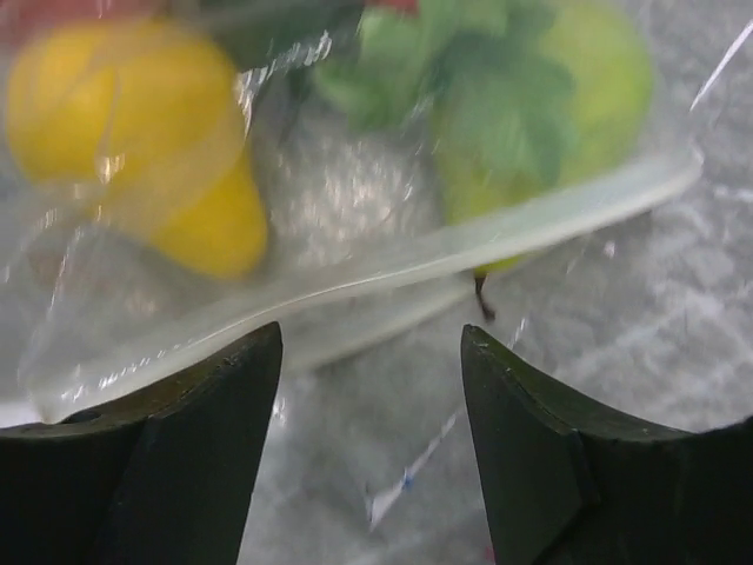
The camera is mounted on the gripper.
Operator: Is the zip strip at (388, 283) inside 8 cm of the manipulator's finger tips? Answer yes or no.
Robot: Yes
